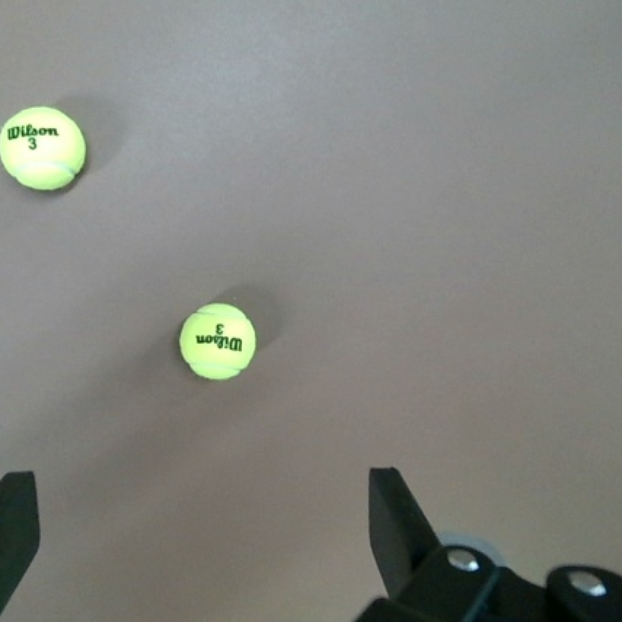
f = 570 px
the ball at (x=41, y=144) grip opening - 0.07 meters
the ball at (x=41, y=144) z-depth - 0.45 meters
